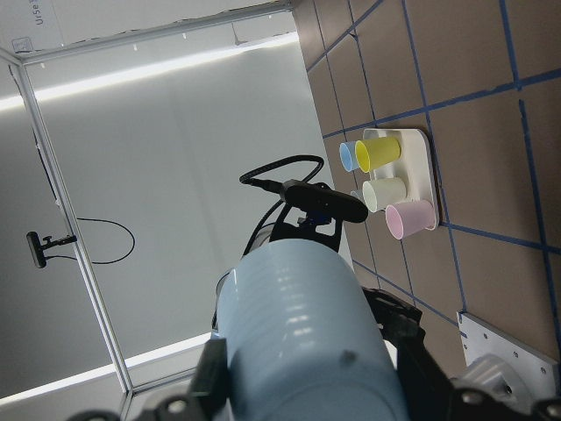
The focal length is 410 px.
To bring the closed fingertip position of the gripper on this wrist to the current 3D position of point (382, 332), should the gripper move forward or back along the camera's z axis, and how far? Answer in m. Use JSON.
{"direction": "forward", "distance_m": 0.157}

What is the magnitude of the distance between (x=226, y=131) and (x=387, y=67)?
166.6 centimetres

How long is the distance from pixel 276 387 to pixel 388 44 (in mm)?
865

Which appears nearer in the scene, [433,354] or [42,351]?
[433,354]

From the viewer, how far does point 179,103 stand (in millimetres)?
2397

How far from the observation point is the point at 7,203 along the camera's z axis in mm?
2261

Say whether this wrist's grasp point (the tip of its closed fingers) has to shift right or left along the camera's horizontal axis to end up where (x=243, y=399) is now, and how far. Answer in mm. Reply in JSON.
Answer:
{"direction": "left", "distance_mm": 24}

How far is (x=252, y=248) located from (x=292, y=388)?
0.350 m

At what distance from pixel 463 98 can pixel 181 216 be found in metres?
2.037

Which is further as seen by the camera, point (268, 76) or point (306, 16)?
point (268, 76)

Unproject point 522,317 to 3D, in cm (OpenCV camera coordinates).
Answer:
(40.3, 18.0, 68.1)

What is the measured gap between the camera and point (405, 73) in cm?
82.6

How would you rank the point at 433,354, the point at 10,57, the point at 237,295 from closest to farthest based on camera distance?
1. the point at 237,295
2. the point at 433,354
3. the point at 10,57

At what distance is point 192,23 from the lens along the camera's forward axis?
4.558ft

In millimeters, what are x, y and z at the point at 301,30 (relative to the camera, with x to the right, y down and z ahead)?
(66, -608, 1374)

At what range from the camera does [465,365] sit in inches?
36.09

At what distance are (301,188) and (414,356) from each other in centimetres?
27.6

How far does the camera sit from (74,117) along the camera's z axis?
2.338 meters

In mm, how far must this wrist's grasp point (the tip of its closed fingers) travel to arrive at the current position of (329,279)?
31

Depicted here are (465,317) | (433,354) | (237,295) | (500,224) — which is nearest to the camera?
(237,295)

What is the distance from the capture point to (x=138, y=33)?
135.7cm

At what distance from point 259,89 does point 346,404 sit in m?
2.455

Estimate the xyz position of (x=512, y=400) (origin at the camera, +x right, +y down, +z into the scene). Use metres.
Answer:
(0.404, 0.333, 0.711)

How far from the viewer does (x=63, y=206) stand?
134.8 centimetres

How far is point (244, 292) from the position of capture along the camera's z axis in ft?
0.553

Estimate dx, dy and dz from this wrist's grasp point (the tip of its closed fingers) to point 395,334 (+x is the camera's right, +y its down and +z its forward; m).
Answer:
(0.072, 0.034, 0.142)

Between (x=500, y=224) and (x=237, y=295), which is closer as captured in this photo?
(x=237, y=295)
